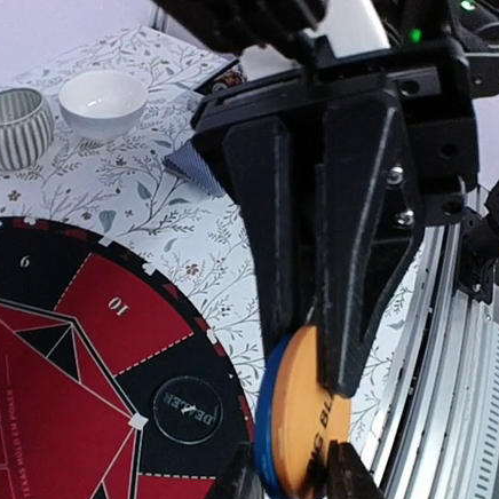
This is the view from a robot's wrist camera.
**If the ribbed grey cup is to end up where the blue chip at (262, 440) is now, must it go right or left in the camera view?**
right

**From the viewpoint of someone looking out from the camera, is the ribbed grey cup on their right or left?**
left

